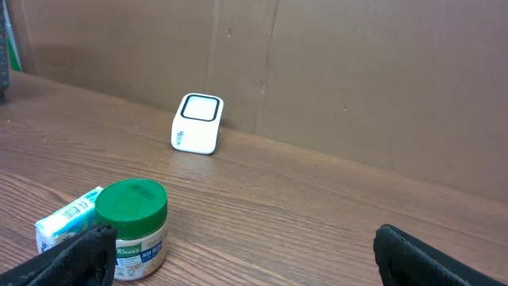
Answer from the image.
Measured at the fingertips, my distance to the small jar seen at (131,202) is 19 cm.
